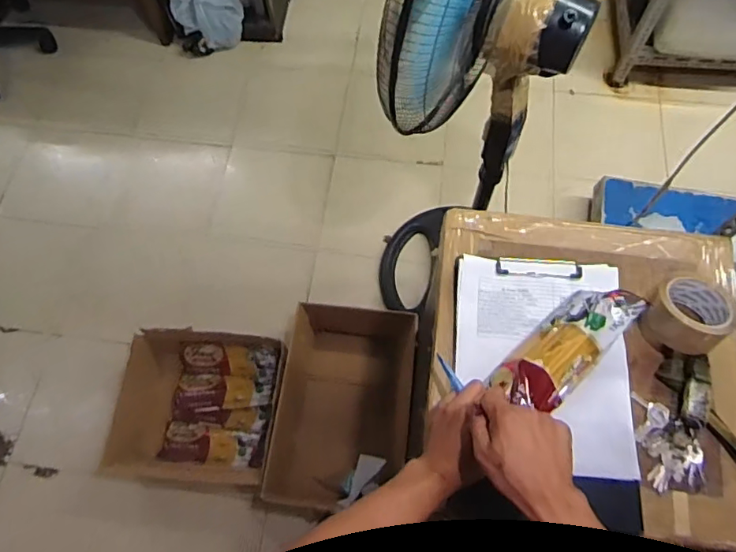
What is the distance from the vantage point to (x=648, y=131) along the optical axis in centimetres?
209.4

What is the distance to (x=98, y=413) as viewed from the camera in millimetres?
1853

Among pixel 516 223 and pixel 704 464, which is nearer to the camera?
pixel 704 464

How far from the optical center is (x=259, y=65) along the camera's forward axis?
2.26 m

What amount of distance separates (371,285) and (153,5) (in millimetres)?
1479

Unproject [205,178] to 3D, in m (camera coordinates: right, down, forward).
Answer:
(-0.643, -0.385, 2.073)

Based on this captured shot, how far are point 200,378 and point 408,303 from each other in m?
0.70

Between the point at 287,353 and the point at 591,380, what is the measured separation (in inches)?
37.53

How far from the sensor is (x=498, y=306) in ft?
2.44

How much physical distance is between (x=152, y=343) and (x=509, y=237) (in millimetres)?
1161

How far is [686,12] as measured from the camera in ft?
5.82

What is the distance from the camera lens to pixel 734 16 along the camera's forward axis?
5.751 ft

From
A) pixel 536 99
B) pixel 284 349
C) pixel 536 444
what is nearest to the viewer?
pixel 536 444

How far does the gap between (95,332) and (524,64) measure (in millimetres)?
1716

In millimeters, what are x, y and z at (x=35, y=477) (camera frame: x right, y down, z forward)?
(-1070, 648, 1685)

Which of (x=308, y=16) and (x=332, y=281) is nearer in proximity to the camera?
(x=332, y=281)

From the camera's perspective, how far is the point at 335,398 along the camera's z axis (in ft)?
5.20

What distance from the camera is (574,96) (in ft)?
6.94

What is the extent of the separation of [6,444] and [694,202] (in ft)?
7.78

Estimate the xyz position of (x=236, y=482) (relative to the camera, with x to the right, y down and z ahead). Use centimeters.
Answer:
(-38.2, 59.8, 151.8)

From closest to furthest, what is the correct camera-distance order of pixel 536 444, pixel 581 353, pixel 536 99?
pixel 536 444 → pixel 581 353 → pixel 536 99

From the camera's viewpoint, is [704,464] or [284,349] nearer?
[704,464]

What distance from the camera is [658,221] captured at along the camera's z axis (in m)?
1.68
